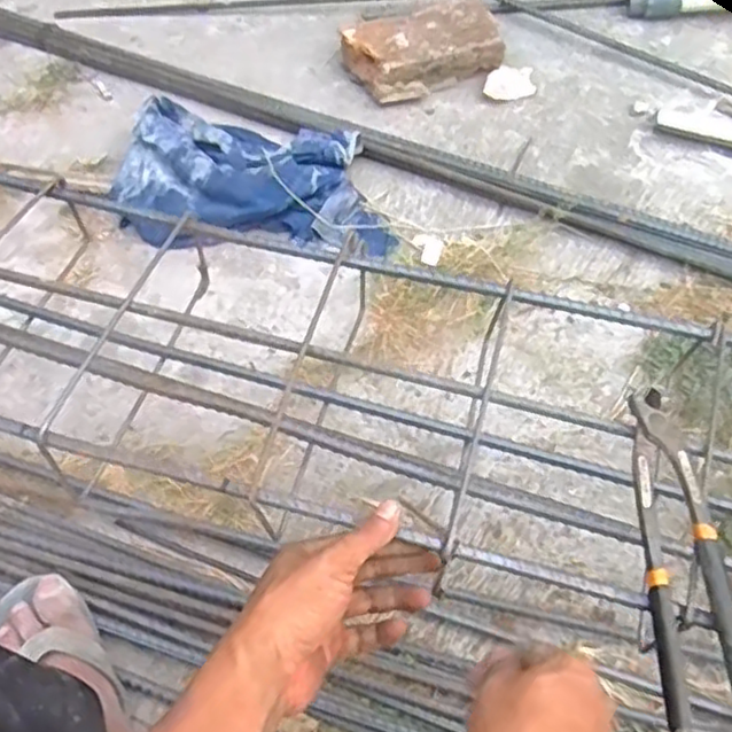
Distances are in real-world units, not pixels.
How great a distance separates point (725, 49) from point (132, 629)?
3.580 ft

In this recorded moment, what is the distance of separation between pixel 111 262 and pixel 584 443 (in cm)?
57.1

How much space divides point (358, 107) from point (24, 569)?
27.49 inches

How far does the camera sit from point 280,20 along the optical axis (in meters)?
1.161

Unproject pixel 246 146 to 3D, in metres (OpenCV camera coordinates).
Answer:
(-0.149, -0.274, 0.980)

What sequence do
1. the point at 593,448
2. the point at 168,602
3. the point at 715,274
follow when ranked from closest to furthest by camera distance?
the point at 168,602 < the point at 593,448 < the point at 715,274

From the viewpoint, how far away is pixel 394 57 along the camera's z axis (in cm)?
102.4

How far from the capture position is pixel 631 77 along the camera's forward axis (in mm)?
1096

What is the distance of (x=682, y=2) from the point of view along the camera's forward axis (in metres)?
1.135

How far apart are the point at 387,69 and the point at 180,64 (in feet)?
1.028

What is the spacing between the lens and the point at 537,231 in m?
0.930

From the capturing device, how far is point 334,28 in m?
1.150

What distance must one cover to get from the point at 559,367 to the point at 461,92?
444 millimetres

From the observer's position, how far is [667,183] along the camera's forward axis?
982 millimetres

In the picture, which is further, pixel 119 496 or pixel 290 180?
pixel 290 180

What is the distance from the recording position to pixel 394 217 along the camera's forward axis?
36.65 inches

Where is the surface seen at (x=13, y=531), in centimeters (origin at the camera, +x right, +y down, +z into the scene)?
(-32.0, 15.0, 71.8)

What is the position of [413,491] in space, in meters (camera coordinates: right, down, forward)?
(0.047, 0.122, 0.762)

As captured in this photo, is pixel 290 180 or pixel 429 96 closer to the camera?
pixel 290 180

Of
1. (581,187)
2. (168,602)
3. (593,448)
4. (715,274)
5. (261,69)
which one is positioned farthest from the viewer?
(261,69)

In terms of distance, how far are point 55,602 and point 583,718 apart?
45.3 centimetres

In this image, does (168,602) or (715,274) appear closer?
(168,602)

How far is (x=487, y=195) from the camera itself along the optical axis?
37.97 inches
